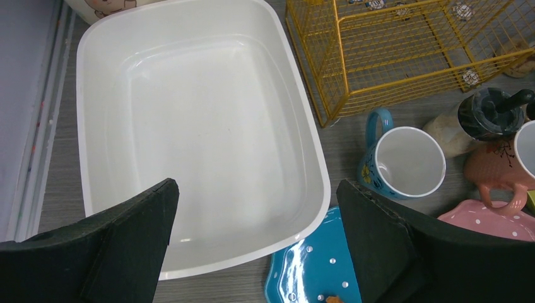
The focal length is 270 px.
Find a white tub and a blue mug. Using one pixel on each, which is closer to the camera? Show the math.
White tub: pixel (195, 115), depth ~ 41.7 cm
Blue mug: pixel (402, 166), depth ~ 36.7 cm
Comparison: 36.7 < 41.7
Answer: blue mug
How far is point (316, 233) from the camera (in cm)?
36.8
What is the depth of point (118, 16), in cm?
37.2
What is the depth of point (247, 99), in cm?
42.7
